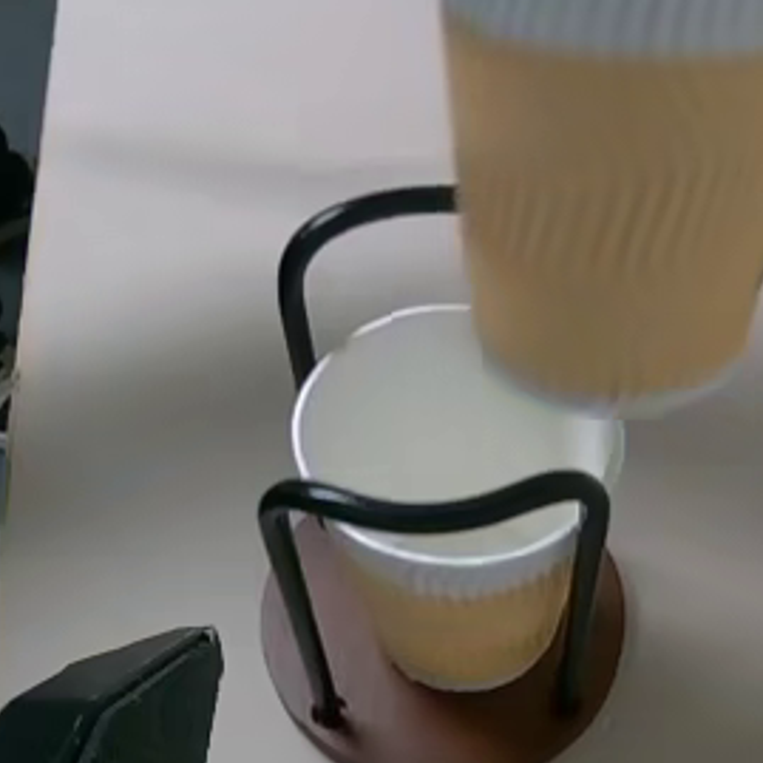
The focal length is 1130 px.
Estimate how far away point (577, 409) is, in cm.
21.8
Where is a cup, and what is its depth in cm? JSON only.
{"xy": [404, 412], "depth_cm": 26.9}
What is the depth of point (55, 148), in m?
0.427
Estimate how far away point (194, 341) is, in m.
0.375
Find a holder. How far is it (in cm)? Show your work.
Location: (404, 736)
Edge pixels: (265, 638), (625, 627)
Span in pixels = sqrt((625 - 265)^2 + (638 - 627)^2) = 360 px
Physical span: about 10.0 cm
Depth = focal length * physical span / span in pixels = 1130 * 10.0 / 360 = 31.4 cm
